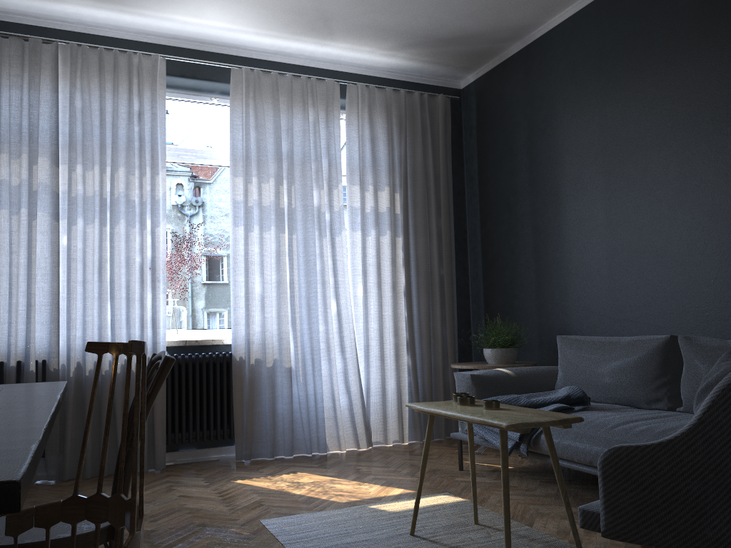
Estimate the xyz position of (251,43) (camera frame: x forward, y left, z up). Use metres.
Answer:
(4.65, 0.84, 1.77)

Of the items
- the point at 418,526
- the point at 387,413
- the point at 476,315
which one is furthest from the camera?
the point at 476,315

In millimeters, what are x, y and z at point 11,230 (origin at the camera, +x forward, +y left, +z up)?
(3887, 2172, 332)

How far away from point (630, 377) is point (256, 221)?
2.65m

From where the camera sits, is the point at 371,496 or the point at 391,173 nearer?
the point at 371,496

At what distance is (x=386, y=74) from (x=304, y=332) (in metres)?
2.27

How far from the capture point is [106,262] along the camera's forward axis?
405 centimetres

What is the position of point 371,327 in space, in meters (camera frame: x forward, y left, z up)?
(4.75, -0.05, -0.33)

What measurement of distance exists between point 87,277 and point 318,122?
1960 millimetres

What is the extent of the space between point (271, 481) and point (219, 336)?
138 cm

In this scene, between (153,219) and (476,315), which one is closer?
(153,219)

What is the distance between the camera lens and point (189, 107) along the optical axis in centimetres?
478

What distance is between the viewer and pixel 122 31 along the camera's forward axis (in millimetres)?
4392

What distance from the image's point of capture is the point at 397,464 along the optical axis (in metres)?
4.06

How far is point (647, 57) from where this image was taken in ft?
12.1

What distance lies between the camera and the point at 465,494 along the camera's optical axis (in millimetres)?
3269

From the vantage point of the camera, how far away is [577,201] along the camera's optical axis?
422 centimetres

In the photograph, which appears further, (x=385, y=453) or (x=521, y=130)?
(x=521, y=130)

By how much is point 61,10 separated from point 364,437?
3.54 m

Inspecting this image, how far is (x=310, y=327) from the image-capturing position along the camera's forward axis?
4.57 metres

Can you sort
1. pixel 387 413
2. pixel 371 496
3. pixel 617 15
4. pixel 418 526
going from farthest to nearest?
1. pixel 387 413
2. pixel 617 15
3. pixel 371 496
4. pixel 418 526

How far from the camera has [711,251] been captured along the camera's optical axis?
331 cm

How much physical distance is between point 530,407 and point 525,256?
5.34 ft
